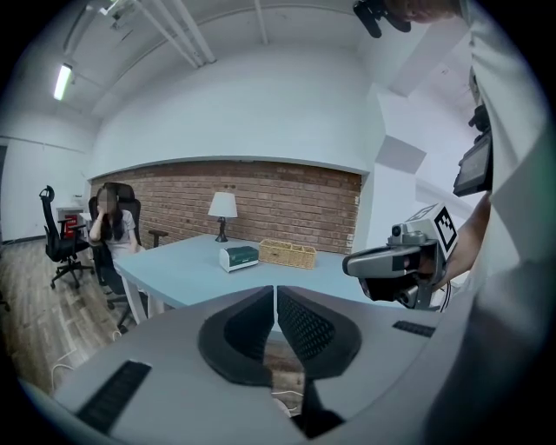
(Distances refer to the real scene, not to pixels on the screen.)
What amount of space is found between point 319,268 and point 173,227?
4.644 ft

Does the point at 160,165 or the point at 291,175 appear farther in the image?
the point at 160,165

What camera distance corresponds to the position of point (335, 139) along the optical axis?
2.800ft

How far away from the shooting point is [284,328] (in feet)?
0.304

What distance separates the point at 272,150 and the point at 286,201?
15.94 inches

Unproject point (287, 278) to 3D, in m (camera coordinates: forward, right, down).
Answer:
(0.533, 0.044, 0.238)

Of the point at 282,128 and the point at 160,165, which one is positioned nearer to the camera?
the point at 282,128

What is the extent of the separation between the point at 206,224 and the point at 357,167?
1.355 m

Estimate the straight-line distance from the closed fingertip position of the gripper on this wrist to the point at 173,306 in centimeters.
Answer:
41.1

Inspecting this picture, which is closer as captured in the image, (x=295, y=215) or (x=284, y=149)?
(x=284, y=149)

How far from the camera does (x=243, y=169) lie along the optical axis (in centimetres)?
106.3

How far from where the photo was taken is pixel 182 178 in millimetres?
1124

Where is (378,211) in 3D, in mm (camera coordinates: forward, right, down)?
(793, 719, -80)

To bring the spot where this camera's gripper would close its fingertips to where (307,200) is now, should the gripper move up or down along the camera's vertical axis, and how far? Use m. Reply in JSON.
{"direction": "up", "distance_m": 0.236}

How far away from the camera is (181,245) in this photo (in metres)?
0.707

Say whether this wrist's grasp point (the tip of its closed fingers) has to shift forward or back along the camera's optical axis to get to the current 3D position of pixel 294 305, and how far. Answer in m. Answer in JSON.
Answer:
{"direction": "back", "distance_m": 0.028}

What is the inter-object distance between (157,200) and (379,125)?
2168mm

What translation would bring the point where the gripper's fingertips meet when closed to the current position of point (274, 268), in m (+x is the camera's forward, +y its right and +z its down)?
(0.503, -0.021, 0.170)

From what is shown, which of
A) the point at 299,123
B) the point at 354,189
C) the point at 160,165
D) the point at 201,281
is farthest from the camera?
the point at 160,165

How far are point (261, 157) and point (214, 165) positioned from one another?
0.482 metres

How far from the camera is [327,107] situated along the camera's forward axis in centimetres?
83.8

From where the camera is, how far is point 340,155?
858 millimetres

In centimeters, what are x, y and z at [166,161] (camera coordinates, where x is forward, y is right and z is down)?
(103.6, -113.3, -63.4)

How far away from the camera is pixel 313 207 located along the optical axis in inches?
40.67

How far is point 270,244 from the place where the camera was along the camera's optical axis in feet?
2.584

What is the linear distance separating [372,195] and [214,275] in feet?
3.493

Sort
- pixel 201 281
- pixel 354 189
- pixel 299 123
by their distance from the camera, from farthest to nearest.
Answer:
pixel 354 189 > pixel 299 123 > pixel 201 281
